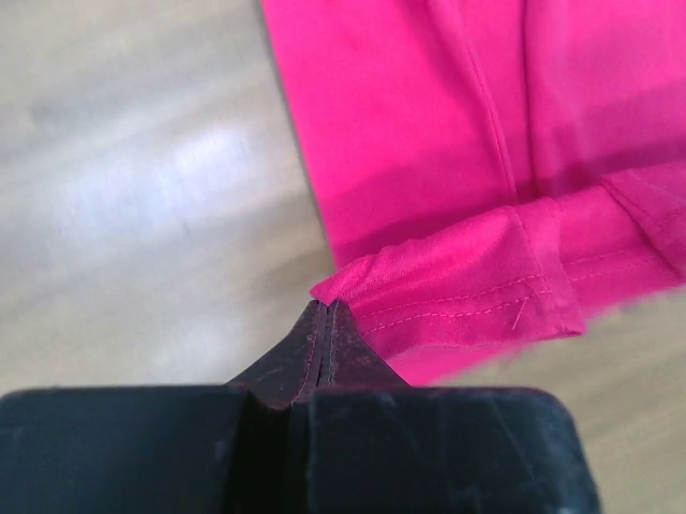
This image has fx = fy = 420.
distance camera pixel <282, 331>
8.6in
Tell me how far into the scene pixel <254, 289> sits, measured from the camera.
8.3in
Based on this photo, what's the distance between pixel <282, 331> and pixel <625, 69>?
8.5in
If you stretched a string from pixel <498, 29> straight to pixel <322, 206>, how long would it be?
4.6in
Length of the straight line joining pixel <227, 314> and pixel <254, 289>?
0.7in
